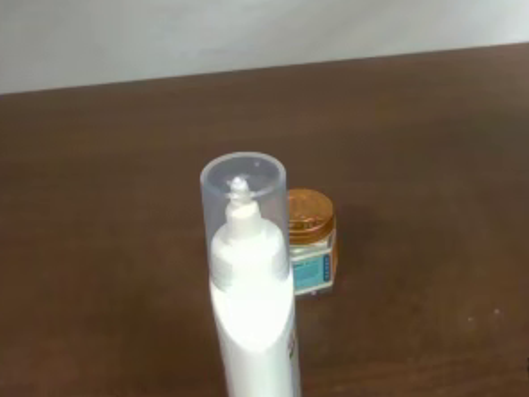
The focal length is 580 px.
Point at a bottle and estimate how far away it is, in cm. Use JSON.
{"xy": [243, 177], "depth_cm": 19.1}
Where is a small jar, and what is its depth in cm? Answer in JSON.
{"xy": [310, 206], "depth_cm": 31.7}
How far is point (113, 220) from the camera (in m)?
0.416
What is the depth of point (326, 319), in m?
0.320
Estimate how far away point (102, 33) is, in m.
0.608
